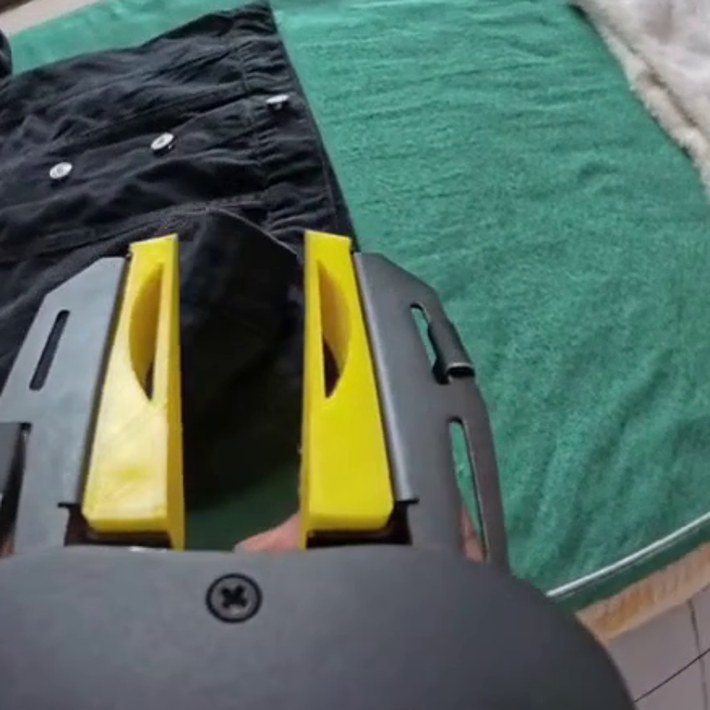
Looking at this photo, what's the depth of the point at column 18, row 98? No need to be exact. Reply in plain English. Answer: The camera is 73 cm from the point at column 18, row 98.
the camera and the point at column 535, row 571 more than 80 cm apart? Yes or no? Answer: no
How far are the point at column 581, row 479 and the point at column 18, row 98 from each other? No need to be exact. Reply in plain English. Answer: approx 124 cm
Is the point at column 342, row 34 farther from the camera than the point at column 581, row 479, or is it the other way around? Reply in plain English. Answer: I'd go with the point at column 342, row 34.
